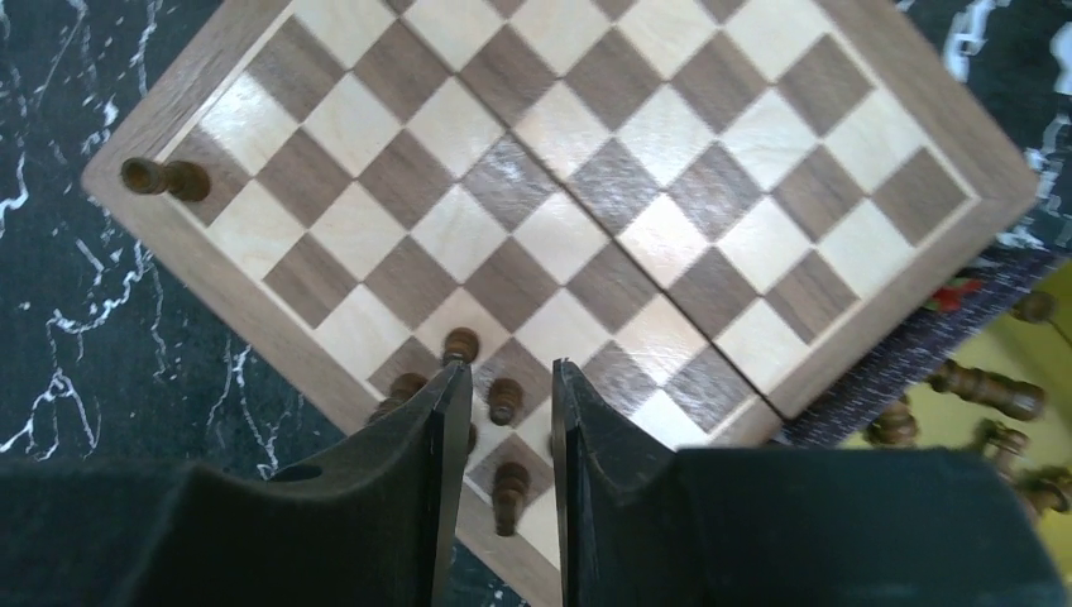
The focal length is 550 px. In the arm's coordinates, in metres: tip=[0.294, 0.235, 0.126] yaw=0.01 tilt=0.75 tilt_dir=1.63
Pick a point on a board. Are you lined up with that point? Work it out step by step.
Board: at (675, 199)
Where the gripper would land, going straight down: (524, 326)
Offset right in the image ~ 0.063 m
Offset up in the image ~ 0.053 m
Image right, in the arm's axes = (cos(yaw), sin(yaw)) = (cos(0.01), sin(0.01)) = (1.000, 0.010)
Image up, in the arm's axes = (-sin(yaw), cos(yaw)) = (-0.010, 1.000)
Move = offset right * image right + offset up * image up = 0.063 * (1.000, 0.010) + 0.053 * (-0.010, 1.000) = (0.062, 0.054) m
Goal = tip + move = (0.294, 0.235) + (0.062, 0.054) = (0.356, 0.289) m
Length of the move = sqrt(0.062**2 + 0.054**2) = 0.082 m
Lined up (within 0.02 m)? 0.082 >= 0.02, so no
